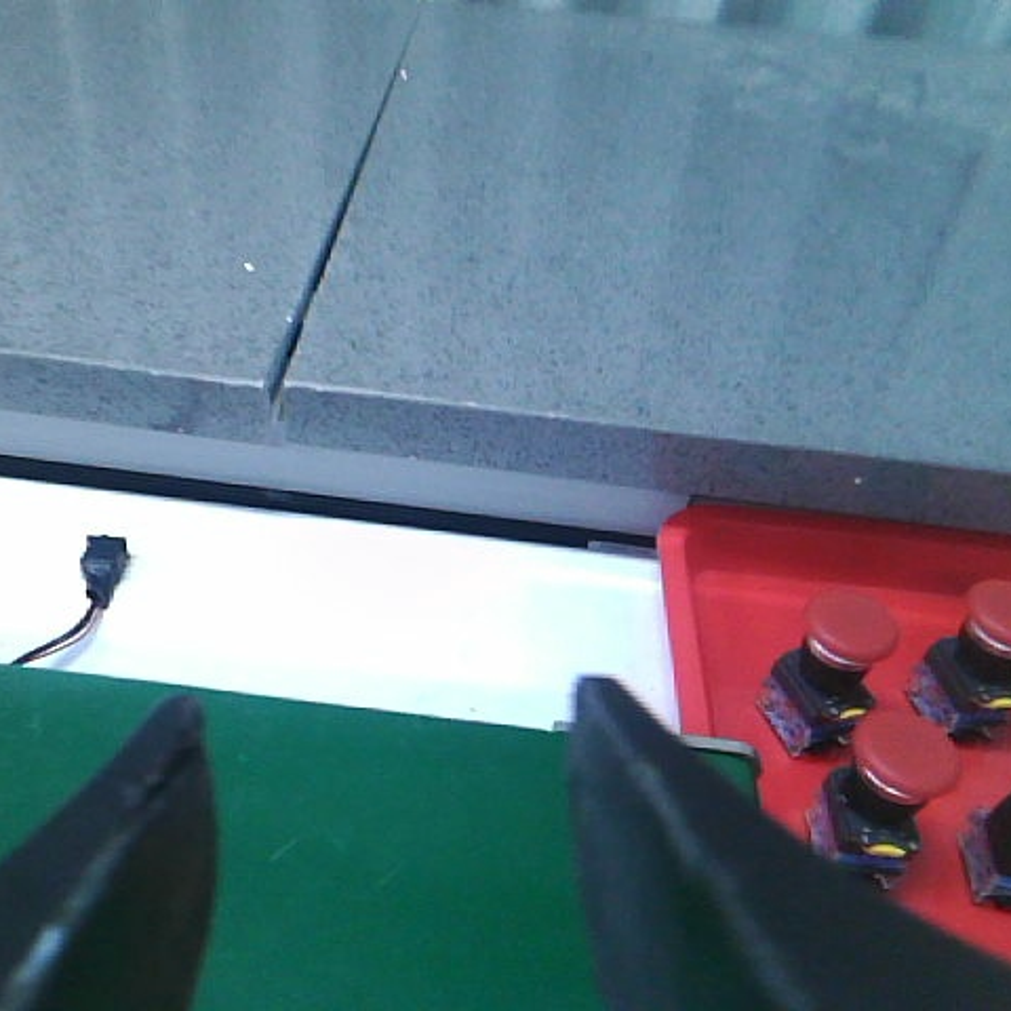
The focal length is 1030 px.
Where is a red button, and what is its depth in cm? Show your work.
Pixel: (904, 752)
Endpoints: (863, 776), (943, 733)
Apparent size = sqrt((943 - 863)**2 + (776 - 733)**2) = 91 px
Physical size ~ 3.5 cm
Depth = focal length * physical size / apparent size = 1030 * 3.5 / 91 = 39.6 cm
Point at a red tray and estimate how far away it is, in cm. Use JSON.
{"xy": [746, 569], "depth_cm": 55.0}
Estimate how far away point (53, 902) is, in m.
0.074
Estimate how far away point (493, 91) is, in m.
0.801
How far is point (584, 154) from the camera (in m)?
0.725
